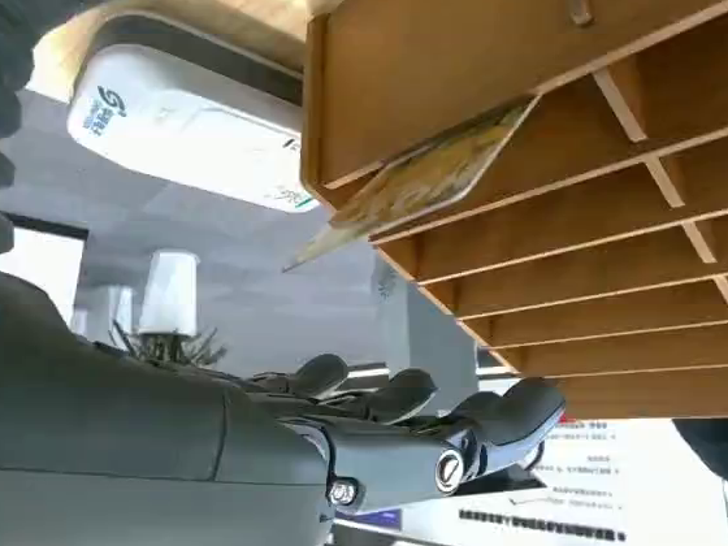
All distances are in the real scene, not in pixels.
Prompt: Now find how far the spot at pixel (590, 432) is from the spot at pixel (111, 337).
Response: About 3.638 metres.

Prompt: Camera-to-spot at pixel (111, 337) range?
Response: Roughly 3.107 metres.

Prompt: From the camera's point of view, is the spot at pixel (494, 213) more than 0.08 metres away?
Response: Yes.

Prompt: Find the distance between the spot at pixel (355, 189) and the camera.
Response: Its depth is about 0.193 metres.

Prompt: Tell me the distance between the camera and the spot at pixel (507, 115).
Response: Around 0.132 metres.

